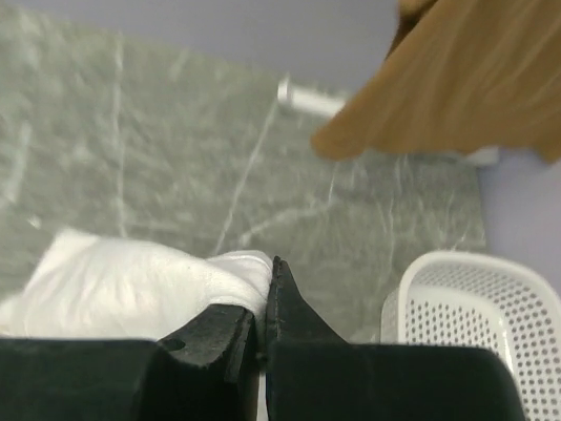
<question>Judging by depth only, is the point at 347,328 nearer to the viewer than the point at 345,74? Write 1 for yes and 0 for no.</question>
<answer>1</answer>
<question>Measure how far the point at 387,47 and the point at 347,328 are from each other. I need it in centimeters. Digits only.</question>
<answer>38.1</answer>
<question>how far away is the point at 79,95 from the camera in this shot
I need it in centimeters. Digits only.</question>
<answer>51.8</answer>
